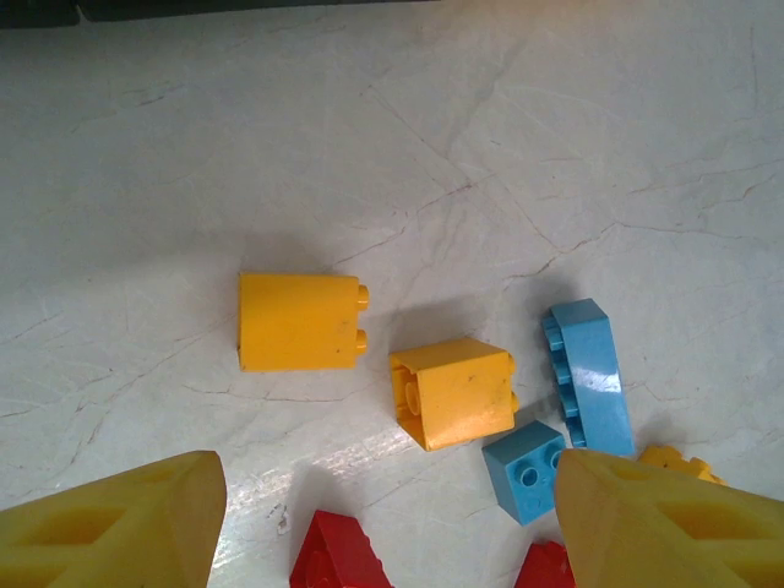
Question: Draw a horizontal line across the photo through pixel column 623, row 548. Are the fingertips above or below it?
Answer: above

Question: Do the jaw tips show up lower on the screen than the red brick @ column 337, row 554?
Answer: no

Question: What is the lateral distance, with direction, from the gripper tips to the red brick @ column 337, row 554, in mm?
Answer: left: 18

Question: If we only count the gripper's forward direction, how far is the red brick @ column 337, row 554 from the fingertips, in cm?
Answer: 4.5

